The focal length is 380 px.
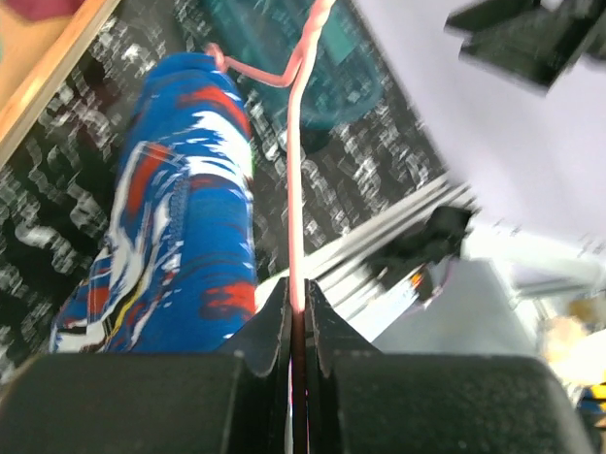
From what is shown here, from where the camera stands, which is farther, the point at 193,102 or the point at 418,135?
the point at 418,135

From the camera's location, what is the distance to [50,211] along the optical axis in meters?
0.430

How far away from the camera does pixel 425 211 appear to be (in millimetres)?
802

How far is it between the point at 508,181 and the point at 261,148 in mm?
565

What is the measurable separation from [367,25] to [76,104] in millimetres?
671

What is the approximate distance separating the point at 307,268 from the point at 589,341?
66.7 centimetres

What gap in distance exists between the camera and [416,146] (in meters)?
0.845

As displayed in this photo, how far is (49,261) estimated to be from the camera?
416 millimetres

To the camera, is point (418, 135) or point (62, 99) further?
point (418, 135)

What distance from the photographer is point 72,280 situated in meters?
0.423

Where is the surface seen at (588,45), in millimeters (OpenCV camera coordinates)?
(226, -144, 296)

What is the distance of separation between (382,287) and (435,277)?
0.152m

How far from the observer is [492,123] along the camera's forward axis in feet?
2.640

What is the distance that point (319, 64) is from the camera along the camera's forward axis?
0.746 m

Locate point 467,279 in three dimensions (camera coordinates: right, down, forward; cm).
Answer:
(35.7, 11.5, 81.3)

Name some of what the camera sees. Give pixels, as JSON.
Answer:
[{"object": "wire", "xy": [294, 187]}]

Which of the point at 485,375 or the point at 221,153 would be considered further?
the point at 221,153

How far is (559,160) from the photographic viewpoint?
744 mm
